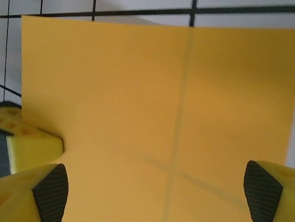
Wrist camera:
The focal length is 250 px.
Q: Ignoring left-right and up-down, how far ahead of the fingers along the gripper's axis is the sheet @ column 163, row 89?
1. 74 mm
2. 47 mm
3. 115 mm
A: 1
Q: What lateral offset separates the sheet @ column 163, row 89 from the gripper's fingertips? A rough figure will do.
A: 6 mm to the right
